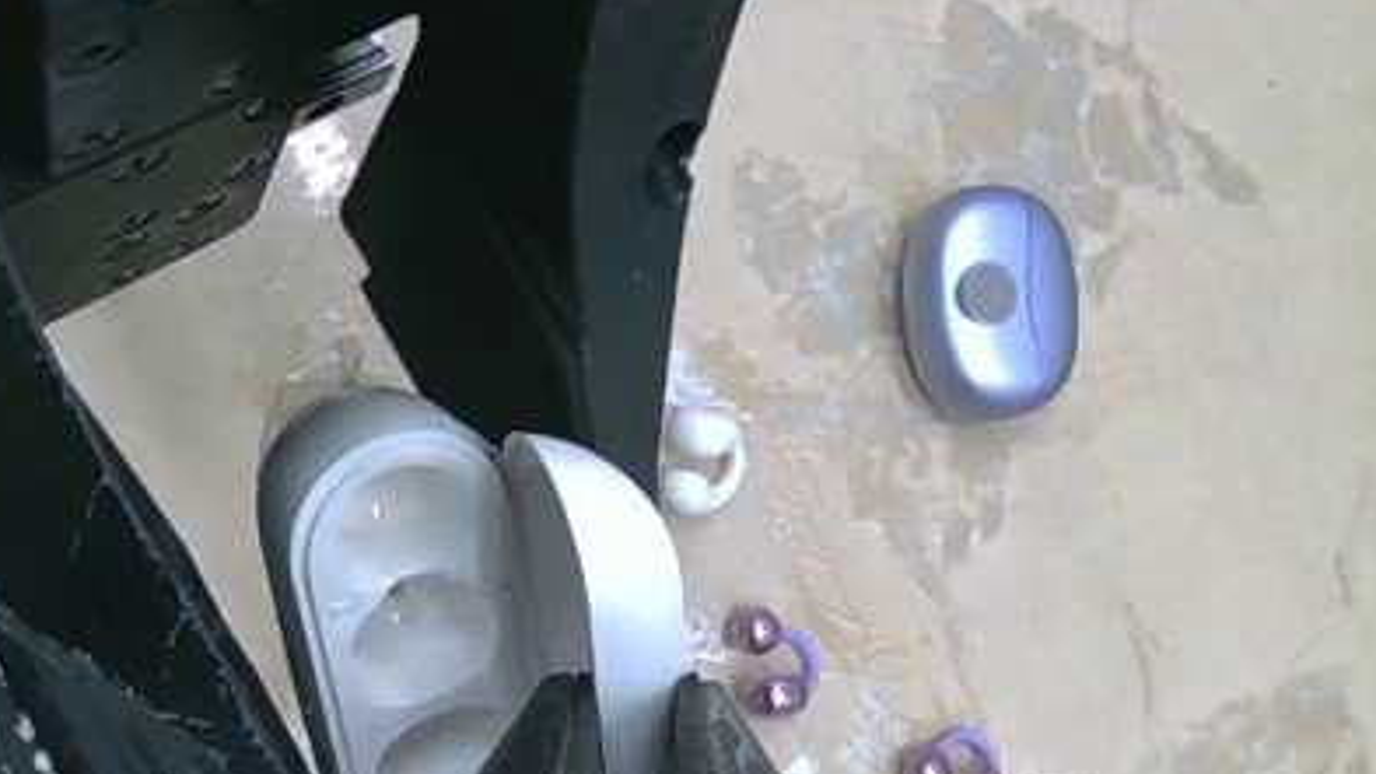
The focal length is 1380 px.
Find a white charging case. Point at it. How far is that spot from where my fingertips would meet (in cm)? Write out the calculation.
Where the fingertips would meet: pixel (638, 705), depth ≈ 14.9 cm
White charging case: pixel (449, 572), depth ≈ 14.9 cm
Ahead = object depth − fingertip depth = 14.9 − 14.9 = 0.0 cm
Right of the fingertips ≈ -2.0 cm
Down from the fingertips ≈ -1.4 cm
Distance = √(ahead² + right² + down²) = √(0.0² + (-2.0)² + (-1.4)²) = 2.4 cm
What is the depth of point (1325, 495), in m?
0.428
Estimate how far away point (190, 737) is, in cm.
13.7
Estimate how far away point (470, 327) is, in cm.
15.7
